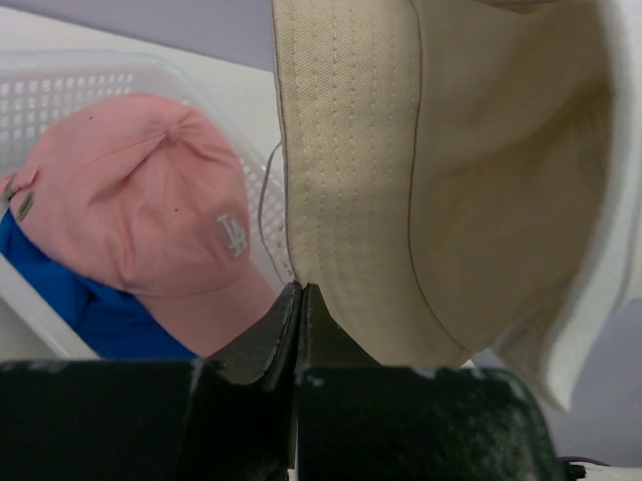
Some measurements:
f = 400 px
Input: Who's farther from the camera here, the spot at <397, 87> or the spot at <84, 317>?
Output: spot at <84, 317>
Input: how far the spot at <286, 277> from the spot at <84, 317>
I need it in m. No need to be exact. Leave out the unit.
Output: 0.21
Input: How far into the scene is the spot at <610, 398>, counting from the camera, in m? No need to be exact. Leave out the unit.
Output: 0.65
